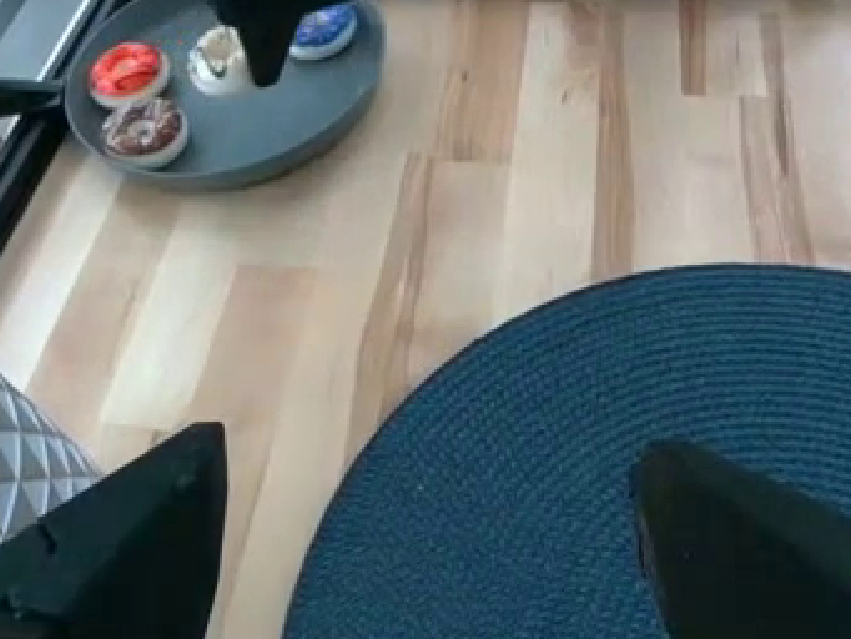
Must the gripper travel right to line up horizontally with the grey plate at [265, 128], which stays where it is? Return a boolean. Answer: false
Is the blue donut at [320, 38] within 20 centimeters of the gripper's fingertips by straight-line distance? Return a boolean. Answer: false
